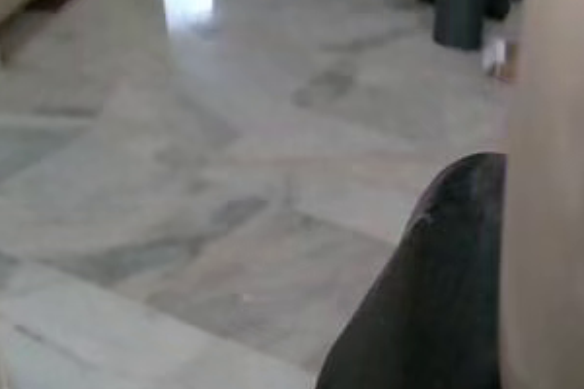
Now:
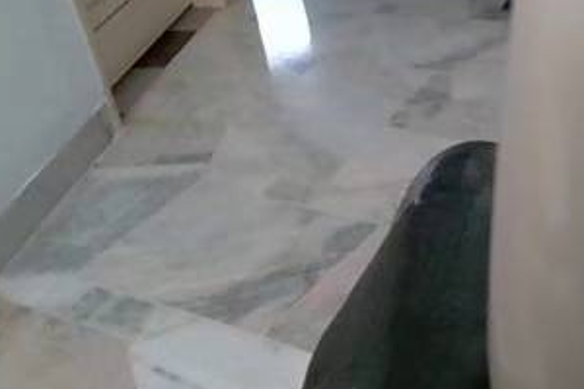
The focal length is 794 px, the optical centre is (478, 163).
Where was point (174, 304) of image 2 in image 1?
[45, 262]
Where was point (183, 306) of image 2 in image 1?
[55, 265]
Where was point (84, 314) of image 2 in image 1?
out of view
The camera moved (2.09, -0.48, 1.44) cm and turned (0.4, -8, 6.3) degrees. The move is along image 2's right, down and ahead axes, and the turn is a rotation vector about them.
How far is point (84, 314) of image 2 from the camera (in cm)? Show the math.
Same point in image 1: out of view, so can't triangulate
Depth ~ 121.3 cm
